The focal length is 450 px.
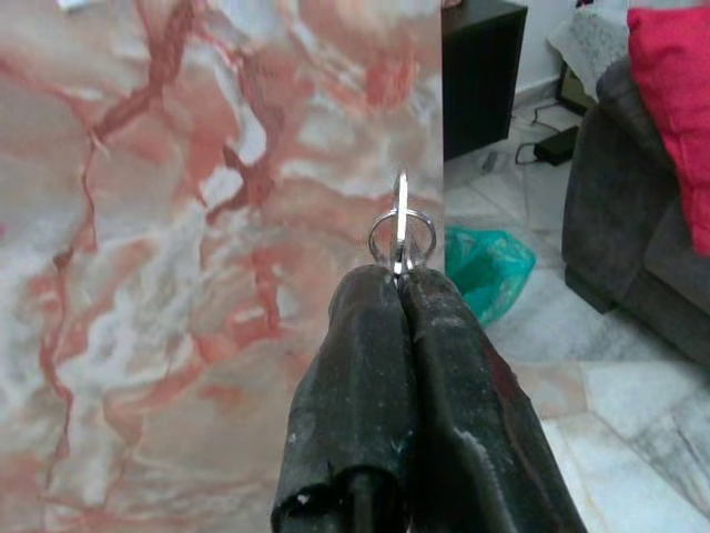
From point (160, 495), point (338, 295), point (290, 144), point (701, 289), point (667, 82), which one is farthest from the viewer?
point (701, 289)

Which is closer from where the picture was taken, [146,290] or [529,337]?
[146,290]

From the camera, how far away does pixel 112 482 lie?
1.317 ft

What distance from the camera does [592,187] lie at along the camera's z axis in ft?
3.033

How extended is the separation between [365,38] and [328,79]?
3.5 centimetres

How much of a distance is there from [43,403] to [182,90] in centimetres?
24.8

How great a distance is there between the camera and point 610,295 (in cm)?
100.3

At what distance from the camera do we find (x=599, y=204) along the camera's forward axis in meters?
0.926

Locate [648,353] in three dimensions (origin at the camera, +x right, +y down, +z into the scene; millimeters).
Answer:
(660, 207, 993)

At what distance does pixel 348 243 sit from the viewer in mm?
373

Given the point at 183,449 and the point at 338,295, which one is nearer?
the point at 338,295

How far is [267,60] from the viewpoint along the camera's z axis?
10.37 inches

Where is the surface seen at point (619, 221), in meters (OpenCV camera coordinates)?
(0.535, -0.080, 0.894)

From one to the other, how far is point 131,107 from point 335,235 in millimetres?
172

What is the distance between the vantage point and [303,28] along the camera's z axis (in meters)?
0.263

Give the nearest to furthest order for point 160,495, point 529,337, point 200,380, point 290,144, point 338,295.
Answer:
1. point 338,295
2. point 290,144
3. point 200,380
4. point 160,495
5. point 529,337

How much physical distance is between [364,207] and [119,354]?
0.216 metres

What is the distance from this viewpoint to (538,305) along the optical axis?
112.0 cm

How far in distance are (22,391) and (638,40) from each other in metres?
0.886

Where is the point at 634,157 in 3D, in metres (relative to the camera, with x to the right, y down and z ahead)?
(0.516, -0.192, 0.817)

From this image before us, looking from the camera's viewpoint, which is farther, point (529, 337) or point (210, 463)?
point (529, 337)

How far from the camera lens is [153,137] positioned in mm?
257

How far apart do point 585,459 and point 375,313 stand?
3.235ft
